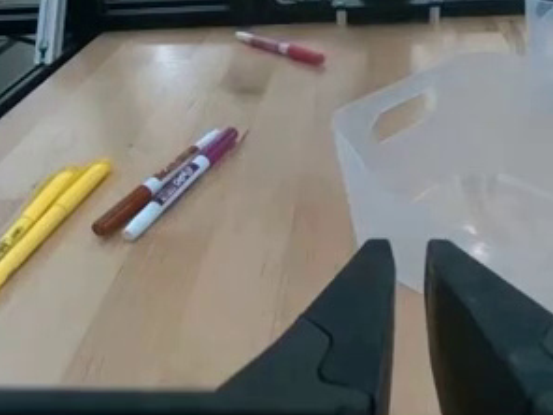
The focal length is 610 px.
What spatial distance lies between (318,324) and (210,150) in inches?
15.18

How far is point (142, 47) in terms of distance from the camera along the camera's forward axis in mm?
727

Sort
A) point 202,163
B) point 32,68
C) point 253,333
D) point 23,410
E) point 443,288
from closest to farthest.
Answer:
point 23,410, point 443,288, point 253,333, point 202,163, point 32,68

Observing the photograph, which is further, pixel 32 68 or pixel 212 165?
pixel 32 68

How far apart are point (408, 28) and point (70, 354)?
1.770 feet

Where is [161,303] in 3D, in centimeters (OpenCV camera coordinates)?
(-5.9, 5.0, 33.2)

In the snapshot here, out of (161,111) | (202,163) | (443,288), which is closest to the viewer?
(443,288)

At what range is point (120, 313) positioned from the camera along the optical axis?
1.083 ft

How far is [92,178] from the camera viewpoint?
0.44 meters

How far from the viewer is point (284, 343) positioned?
7.0 centimetres

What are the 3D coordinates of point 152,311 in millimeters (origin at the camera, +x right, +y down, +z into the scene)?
(-63, 53, 327)

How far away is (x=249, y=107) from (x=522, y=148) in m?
0.26

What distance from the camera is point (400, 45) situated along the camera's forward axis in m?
0.65

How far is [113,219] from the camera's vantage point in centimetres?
39.1

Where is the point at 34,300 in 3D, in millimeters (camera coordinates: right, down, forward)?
(-129, 50, 347)

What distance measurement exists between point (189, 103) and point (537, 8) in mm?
317

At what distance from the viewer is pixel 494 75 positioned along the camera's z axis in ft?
1.12

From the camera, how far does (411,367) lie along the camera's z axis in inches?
10.89

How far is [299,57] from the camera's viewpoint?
0.63m

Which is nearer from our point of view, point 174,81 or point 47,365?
point 47,365

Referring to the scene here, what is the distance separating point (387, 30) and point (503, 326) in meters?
0.67

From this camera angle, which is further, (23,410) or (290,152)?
(290,152)

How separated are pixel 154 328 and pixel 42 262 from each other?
10.1cm
